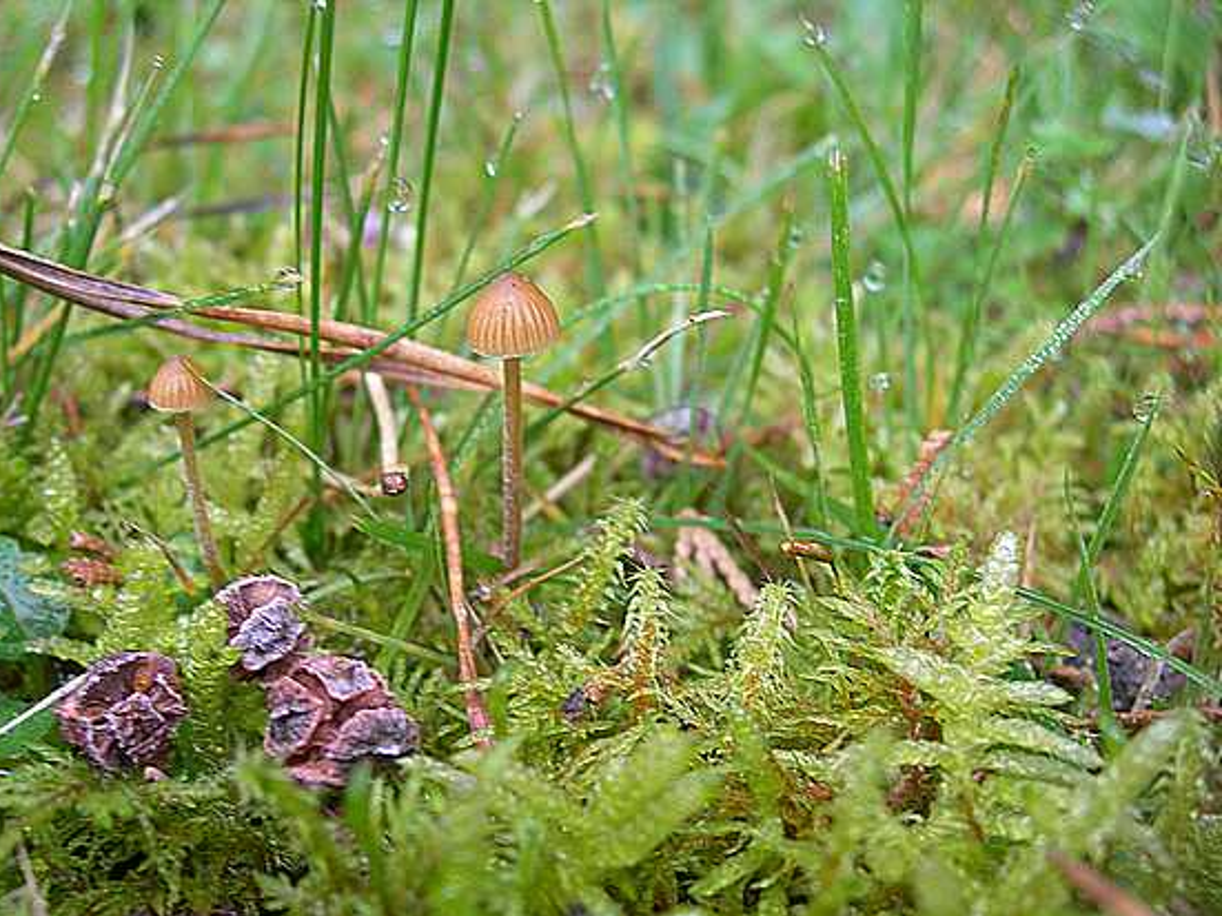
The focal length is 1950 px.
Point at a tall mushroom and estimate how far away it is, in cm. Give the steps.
Position in the image: (511, 342)
Opposite edges: (511, 568), (513, 273)
Size in the image = √((513 − 511)² + (568 − 273)²) = 295 px
Real size ≈ 2.1 cm
Depth = focal length × real size / size in the image = 1950 × 2.1 / 295 = 13.9 cm
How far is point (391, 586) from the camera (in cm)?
15.6
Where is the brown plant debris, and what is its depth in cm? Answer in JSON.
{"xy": [251, 318], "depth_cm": 15.8}
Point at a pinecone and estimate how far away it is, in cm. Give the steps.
Position in the image: (333, 719)
Opposite edges: (267, 706), (418, 733)
Size in the image = √((418 − 267)² + (733 − 706)²) = 153 px
Real size ≈ 1.0 cm
Depth = focal length × real size / size in the image = 1950 × 1.0 / 153 = 12.7 cm
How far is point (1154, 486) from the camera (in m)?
0.17
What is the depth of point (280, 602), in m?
0.14
